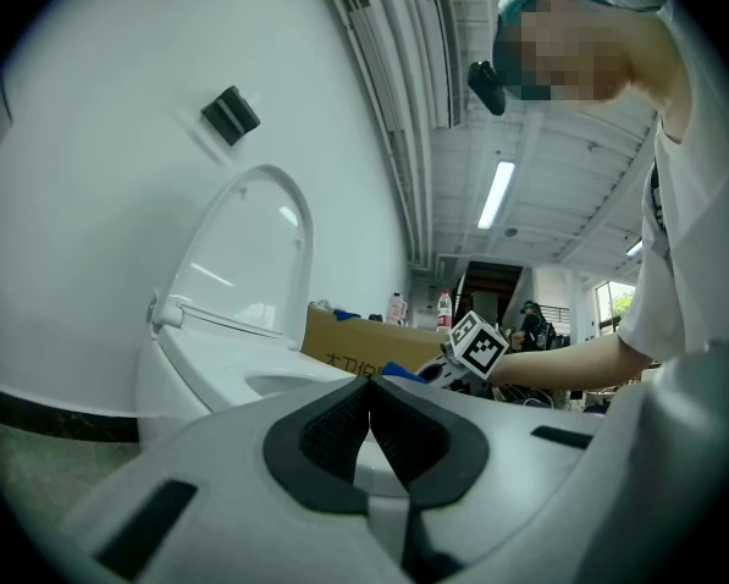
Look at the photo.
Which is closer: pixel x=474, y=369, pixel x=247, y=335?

pixel x=474, y=369

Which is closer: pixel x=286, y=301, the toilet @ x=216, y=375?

toilet @ x=216, y=375

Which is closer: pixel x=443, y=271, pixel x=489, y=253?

pixel x=489, y=253

